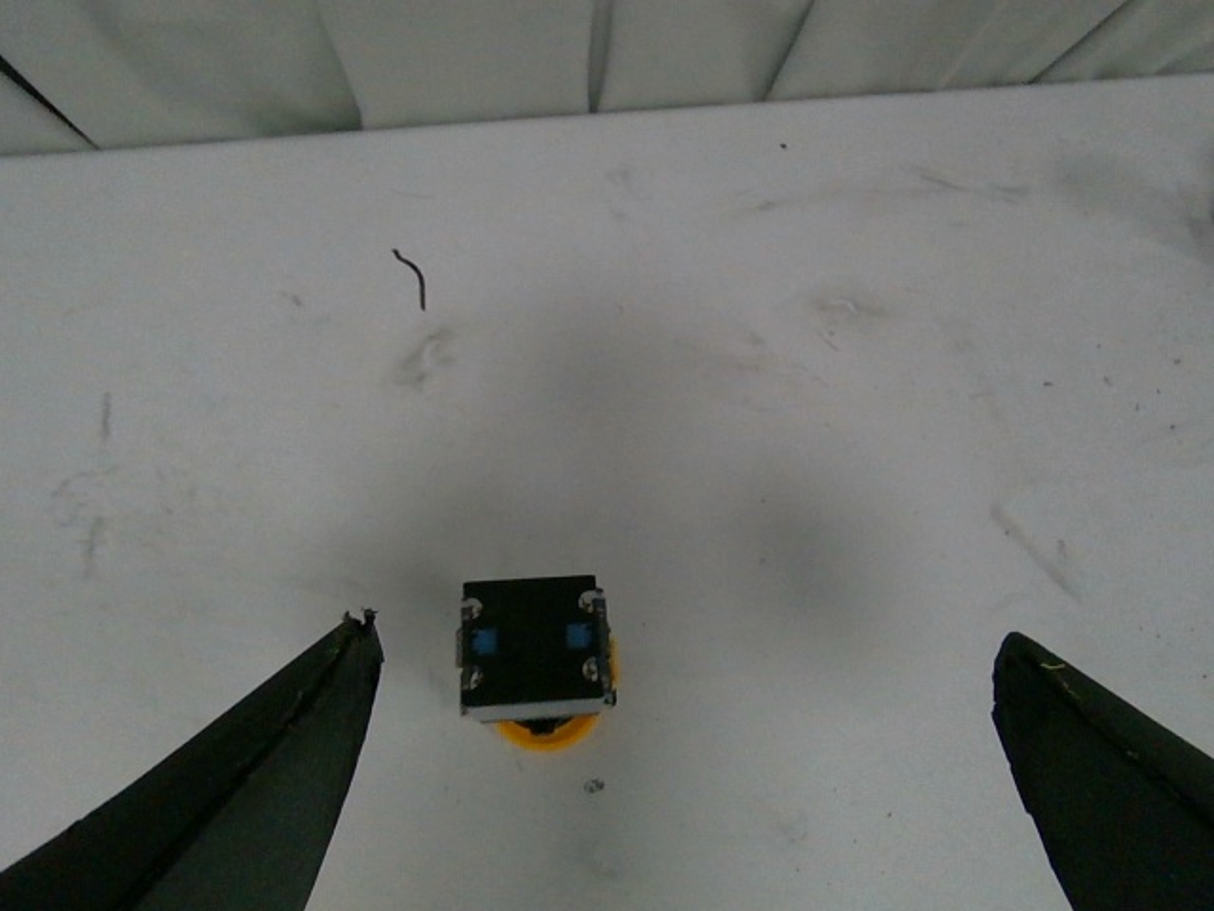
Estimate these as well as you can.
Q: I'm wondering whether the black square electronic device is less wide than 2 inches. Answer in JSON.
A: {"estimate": true}
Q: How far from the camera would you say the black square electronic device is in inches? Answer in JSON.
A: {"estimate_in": 6.9}
